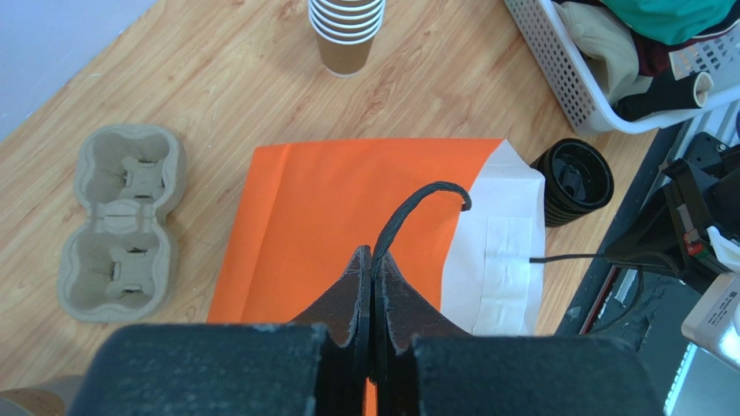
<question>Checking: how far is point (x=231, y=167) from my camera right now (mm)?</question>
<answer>Point (x=231, y=167) sits about 482 mm away.</answer>
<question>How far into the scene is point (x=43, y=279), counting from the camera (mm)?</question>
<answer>Approximately 428 mm.</answer>
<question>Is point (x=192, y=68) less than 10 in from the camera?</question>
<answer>no</answer>
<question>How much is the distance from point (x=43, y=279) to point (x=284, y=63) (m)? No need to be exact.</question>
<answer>Just about 0.40 m.</answer>
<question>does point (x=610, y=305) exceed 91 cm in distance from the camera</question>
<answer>no</answer>
